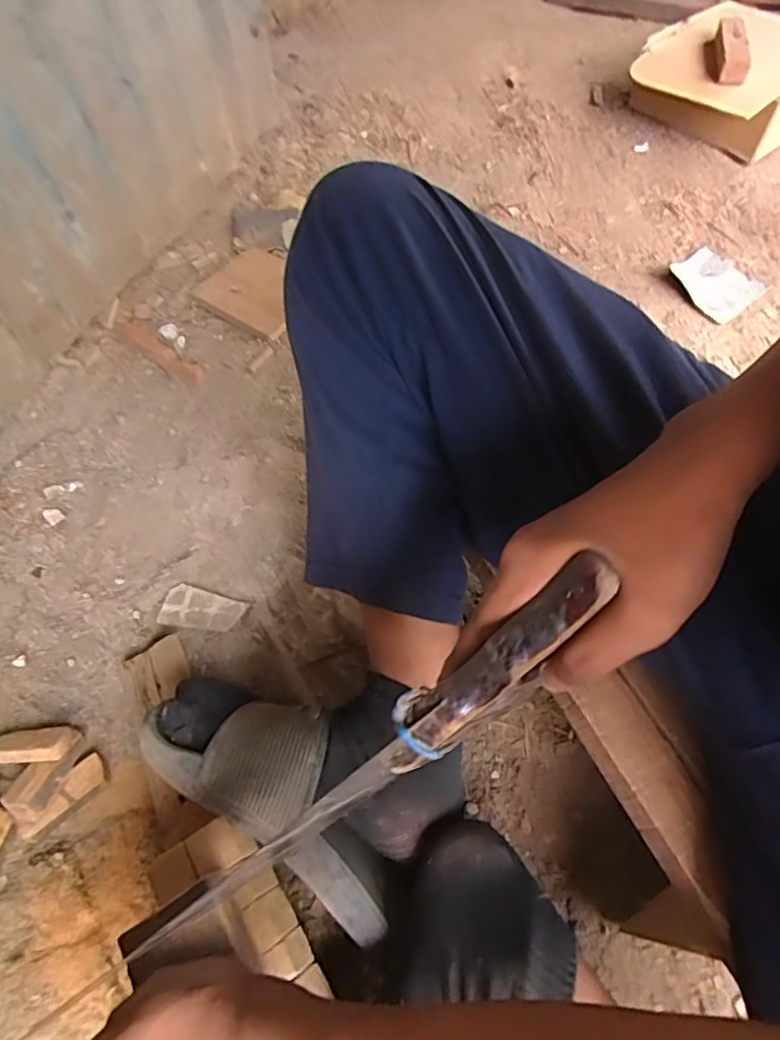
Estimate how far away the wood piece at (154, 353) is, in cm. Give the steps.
Edge pixels: (119, 322), (201, 381)
Real size ≈ 12.3 cm
Size in pixels = √((201 - 119)² + (381 - 322)²) = 101 px
Focal length ≈ 600 px
Distance from the camera = focal length × real size / size in pixels = 600 × 12.3 / 101 = 73.1 cm
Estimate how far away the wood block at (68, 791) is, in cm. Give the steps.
Edge pixels: (19, 834), (104, 763)
Real size ≈ 8.8 cm
Size in pixels = √((104 - 19)² + (834 - 763)²) = 111 px
Distance from the camera = focal length × real size / size in pixels = 600 × 8.8 / 111 = 47.6 cm
